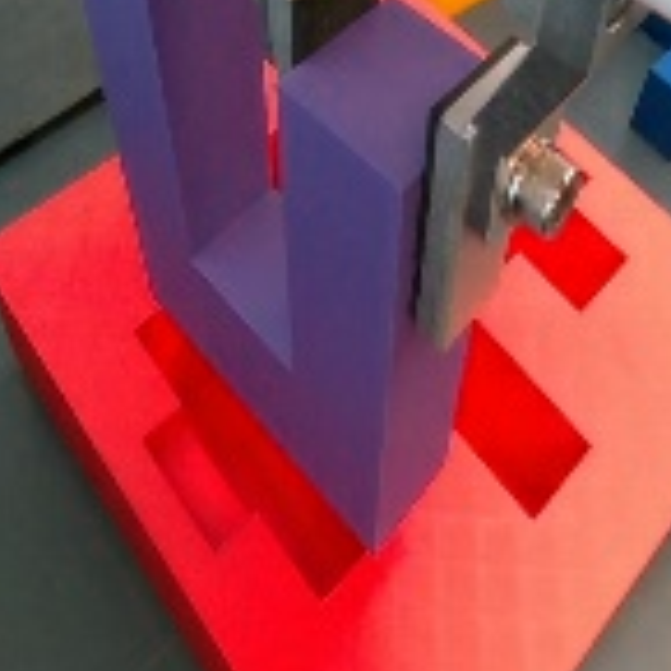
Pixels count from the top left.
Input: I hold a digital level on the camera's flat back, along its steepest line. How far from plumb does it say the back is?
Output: 51 degrees
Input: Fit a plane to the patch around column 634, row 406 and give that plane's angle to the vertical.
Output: 90 degrees
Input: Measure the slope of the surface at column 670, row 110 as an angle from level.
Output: 89 degrees
